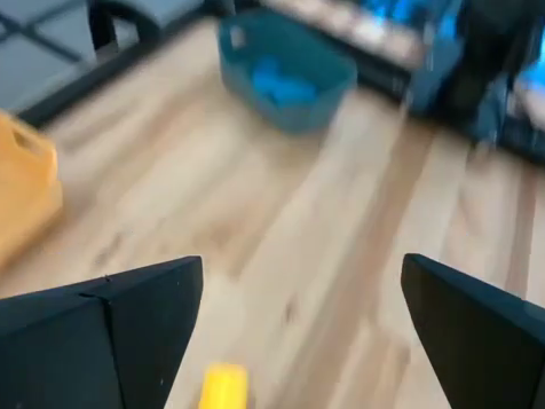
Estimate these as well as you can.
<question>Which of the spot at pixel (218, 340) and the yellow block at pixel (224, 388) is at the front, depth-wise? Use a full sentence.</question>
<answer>Comparing how far the spot at pixel (218, 340) and the yellow block at pixel (224, 388) are from the camera, the nearer is the yellow block at pixel (224, 388).</answer>
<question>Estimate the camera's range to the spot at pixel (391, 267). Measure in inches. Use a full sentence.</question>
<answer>The distance between the lens and the spot at pixel (391, 267) is 13.5 inches.</answer>
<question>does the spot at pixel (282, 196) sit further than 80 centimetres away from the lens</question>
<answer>Nope</answer>
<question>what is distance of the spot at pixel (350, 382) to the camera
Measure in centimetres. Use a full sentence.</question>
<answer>Looking through the camera, the spot at pixel (350, 382) is about 27.9 centimetres away.</answer>
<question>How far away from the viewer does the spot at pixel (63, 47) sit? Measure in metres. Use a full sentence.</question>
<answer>The spot at pixel (63, 47) sits 1.709 metres from the camera.</answer>
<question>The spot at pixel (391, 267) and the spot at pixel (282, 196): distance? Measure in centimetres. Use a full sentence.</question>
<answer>Measured in 3D, the distance from the spot at pixel (391, 267) to the spot at pixel (282, 196) is 12.3 centimetres.</answer>
